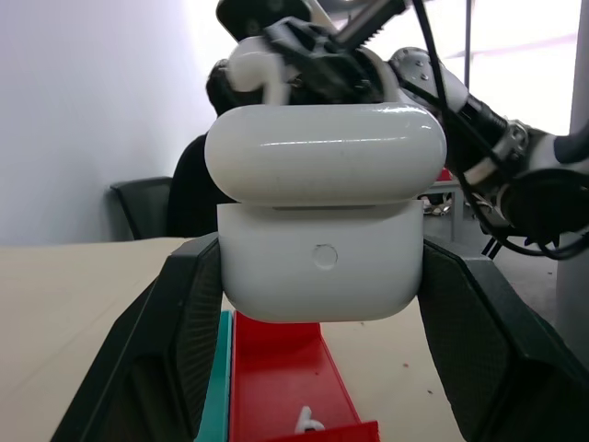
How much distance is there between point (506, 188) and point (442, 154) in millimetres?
260

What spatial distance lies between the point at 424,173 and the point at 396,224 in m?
0.01

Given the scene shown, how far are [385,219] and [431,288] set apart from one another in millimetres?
20

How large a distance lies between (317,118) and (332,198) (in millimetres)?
18

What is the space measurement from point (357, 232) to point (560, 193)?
26.8cm

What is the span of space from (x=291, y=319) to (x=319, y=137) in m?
0.04

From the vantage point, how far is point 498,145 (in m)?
0.29

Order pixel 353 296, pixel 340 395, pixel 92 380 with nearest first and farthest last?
pixel 92 380, pixel 353 296, pixel 340 395

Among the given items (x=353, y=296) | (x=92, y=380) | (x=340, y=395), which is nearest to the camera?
(x=92, y=380)

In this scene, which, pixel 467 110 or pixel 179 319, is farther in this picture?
pixel 467 110

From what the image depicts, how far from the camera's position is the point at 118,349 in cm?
6.1

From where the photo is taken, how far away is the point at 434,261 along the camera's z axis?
0.276 feet

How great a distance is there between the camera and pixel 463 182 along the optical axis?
30.2 centimetres

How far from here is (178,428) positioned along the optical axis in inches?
2.64

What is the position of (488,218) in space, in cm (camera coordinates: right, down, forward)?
(17.9, -0.4, 33.1)

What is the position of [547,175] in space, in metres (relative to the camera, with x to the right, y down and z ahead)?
(0.194, -0.037, 0.275)

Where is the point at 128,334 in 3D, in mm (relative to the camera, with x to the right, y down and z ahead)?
(-29, 19, 62)

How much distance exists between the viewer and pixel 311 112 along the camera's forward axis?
7.8 centimetres

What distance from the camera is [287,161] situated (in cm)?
7.6

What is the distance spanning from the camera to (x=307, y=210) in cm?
8.6

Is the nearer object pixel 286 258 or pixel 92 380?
pixel 92 380

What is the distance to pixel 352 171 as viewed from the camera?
0.08 m

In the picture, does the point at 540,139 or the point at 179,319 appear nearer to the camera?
the point at 179,319
